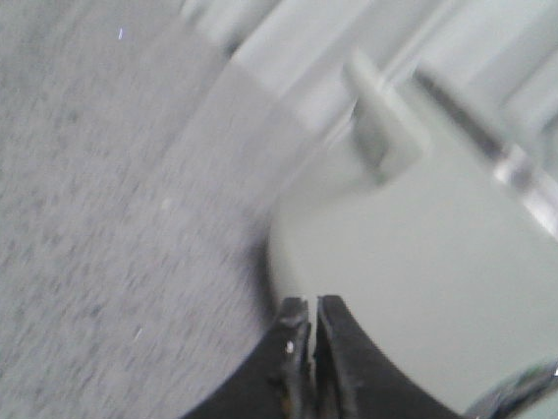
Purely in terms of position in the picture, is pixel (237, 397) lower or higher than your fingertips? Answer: lower
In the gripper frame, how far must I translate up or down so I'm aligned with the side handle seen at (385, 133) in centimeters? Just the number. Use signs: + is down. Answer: -3.1
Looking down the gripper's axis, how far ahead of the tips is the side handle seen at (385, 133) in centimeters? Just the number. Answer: 11.8
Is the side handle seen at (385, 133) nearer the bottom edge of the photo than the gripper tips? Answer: no
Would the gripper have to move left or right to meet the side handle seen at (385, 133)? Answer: right
